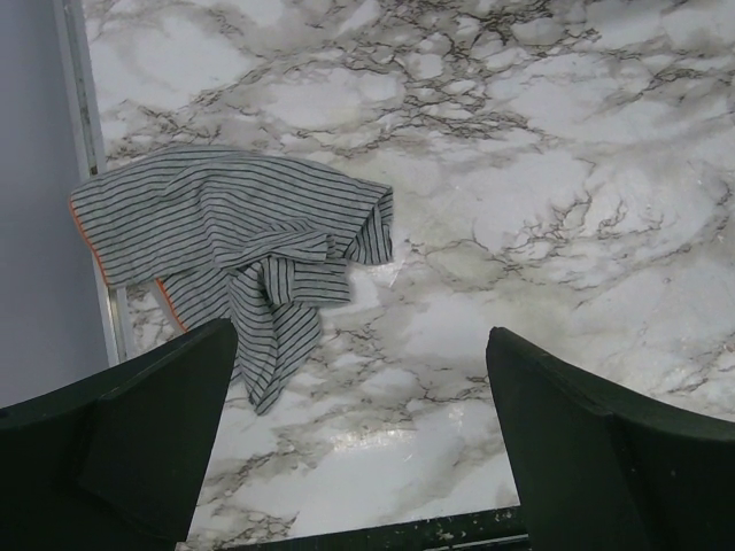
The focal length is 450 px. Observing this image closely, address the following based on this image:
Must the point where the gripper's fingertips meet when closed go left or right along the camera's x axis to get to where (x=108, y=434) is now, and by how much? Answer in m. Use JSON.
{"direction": "left", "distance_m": 0.040}

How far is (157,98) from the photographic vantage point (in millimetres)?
392

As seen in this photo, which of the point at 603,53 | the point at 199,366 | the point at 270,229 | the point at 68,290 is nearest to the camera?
the point at 199,366

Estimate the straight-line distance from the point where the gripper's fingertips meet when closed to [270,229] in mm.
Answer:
204

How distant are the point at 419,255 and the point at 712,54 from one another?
0.275m

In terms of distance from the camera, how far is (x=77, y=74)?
0.424m

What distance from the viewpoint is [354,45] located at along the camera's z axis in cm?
37.6

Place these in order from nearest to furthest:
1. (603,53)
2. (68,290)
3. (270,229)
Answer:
1. (270,229)
2. (603,53)
3. (68,290)

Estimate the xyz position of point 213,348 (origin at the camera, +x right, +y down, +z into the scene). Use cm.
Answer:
(-4.5, 1.9, 12.8)

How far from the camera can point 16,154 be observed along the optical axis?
368 millimetres

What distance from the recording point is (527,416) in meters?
0.107

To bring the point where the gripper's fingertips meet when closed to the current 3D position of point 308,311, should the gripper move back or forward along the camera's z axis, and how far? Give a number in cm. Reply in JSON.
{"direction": "forward", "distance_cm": 20.7}

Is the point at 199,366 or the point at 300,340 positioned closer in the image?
the point at 199,366

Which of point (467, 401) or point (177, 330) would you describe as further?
point (177, 330)

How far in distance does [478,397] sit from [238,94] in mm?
323

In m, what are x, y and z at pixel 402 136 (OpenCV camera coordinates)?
(0.026, -0.119, 0.369)

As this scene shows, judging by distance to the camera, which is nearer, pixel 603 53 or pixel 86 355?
pixel 603 53

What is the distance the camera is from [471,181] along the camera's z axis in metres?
0.361

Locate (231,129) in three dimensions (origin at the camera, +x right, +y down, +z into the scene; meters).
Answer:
(-0.119, -0.130, 0.384)

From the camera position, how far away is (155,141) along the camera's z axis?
39.0cm

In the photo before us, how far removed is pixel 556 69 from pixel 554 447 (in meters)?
0.354

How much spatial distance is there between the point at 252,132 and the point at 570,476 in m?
0.367

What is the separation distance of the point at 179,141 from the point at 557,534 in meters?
0.400

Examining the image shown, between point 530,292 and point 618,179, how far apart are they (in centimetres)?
11.2

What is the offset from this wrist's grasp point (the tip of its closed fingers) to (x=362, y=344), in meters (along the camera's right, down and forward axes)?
(0.000, 0.033, 0.215)

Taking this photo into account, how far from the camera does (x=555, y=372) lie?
98 mm

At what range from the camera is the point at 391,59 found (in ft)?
1.223
